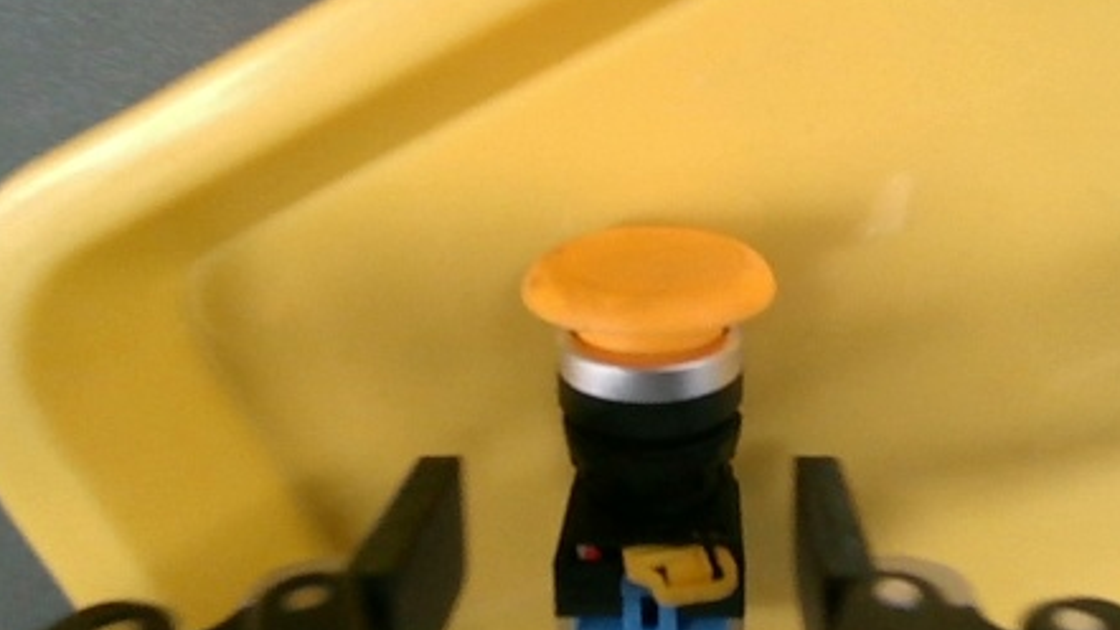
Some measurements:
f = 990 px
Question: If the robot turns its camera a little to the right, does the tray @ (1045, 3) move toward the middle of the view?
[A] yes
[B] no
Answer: A

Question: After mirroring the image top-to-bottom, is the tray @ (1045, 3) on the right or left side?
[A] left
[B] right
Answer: B

